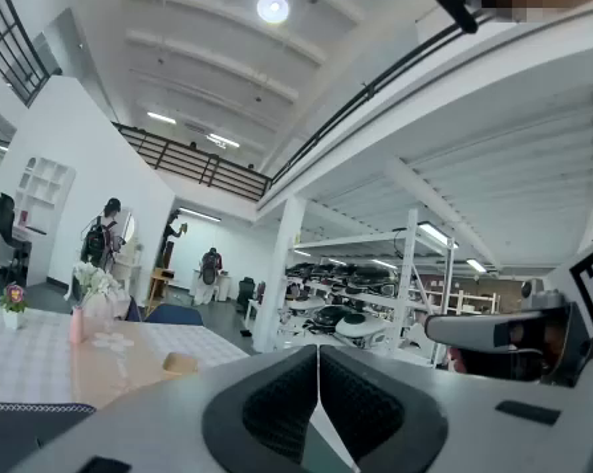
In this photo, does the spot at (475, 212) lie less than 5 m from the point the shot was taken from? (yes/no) Yes.
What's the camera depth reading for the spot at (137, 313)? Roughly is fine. ~0.9 m.
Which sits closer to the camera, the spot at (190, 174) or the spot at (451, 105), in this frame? The spot at (451, 105).
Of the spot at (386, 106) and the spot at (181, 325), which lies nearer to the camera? The spot at (181, 325).
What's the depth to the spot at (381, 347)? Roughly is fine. ~1.3 m.
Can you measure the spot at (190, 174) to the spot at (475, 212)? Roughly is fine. ~5.6 m.
